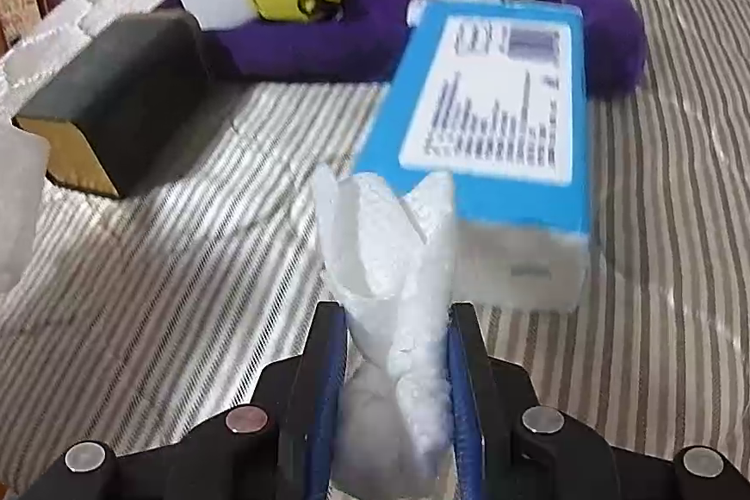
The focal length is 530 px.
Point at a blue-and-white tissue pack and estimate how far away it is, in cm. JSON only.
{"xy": [486, 92], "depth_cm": 21.9}
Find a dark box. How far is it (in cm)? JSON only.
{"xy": [133, 89], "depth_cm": 28.2}
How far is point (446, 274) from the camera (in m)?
0.120
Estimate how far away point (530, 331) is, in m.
0.206
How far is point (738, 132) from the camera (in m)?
0.271
